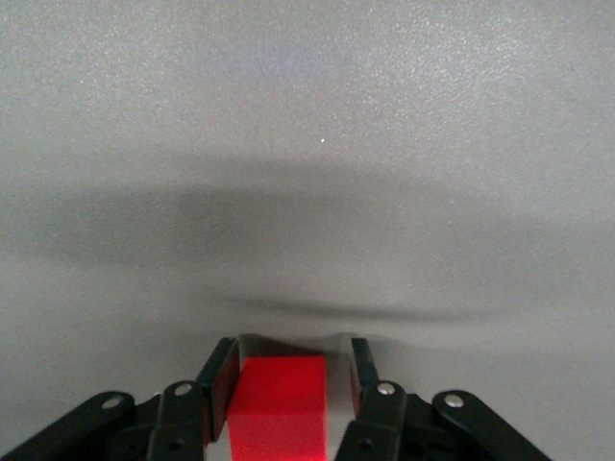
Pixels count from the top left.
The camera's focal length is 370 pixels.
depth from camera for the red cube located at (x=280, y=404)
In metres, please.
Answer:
From the lens, the red cube located at (x=280, y=404) is about 0.130 metres away.
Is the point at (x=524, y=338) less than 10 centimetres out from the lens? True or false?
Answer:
false
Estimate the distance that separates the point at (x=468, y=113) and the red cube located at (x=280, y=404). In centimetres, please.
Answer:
The Euclidean distance from the point at (x=468, y=113) to the red cube located at (x=280, y=404) measures 12.5 centimetres.
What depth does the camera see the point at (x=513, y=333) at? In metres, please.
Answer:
From the viewpoint of this photo, the point at (x=513, y=333) is 0.155 metres away.
